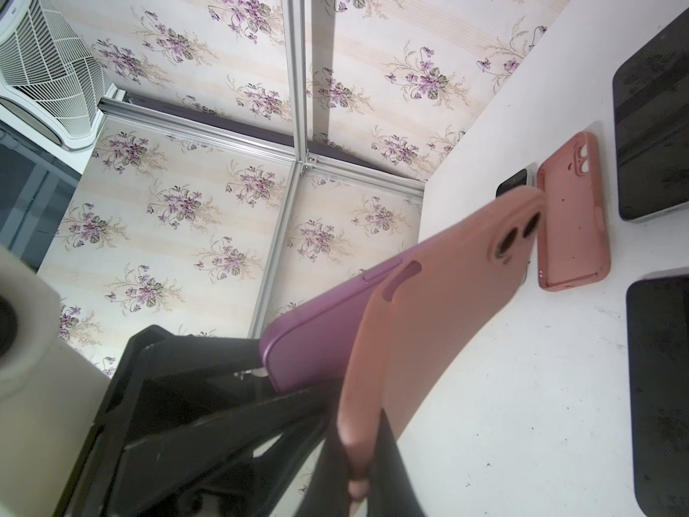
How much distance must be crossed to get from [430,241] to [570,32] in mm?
431

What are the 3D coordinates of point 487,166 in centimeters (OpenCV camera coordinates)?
(25.1, -15.1, 49.5)

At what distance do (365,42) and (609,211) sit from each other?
509 mm

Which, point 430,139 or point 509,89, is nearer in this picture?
point 509,89

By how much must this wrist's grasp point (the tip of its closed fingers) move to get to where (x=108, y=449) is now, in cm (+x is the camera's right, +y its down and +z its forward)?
(-8.6, 1.3, 1.2)

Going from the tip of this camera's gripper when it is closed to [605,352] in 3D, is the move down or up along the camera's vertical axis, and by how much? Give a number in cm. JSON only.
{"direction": "down", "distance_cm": 2.4}

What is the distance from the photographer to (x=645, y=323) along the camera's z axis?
0.20 m

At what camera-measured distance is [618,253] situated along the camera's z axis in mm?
237

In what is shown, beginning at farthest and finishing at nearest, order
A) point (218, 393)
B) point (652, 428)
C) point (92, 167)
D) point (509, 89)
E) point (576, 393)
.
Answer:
point (92, 167)
point (509, 89)
point (576, 393)
point (652, 428)
point (218, 393)

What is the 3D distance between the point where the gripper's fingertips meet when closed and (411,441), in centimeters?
59.2

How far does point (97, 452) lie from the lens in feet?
0.36

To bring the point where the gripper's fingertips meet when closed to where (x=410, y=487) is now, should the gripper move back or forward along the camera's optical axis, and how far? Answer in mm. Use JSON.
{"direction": "back", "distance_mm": 33}

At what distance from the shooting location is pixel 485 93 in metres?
0.55

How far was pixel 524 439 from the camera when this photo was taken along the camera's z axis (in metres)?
0.30

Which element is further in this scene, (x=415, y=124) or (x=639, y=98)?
(x=415, y=124)

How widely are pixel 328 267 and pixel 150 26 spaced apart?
664mm

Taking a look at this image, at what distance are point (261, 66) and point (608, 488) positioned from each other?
0.85 metres

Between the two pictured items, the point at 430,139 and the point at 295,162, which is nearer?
the point at 430,139

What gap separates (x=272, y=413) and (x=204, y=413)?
2.26 inches

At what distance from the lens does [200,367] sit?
0.12 metres

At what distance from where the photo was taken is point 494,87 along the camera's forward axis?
1.756ft

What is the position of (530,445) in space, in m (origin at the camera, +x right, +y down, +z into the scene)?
(0.190, 0.179, 0.289)

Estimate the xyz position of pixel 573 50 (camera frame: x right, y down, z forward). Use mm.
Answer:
(279, -237, 338)

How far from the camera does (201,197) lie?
840mm

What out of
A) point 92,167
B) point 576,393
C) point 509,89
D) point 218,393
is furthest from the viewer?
point 92,167

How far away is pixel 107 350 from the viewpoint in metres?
0.73

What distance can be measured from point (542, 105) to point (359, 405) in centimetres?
46.4
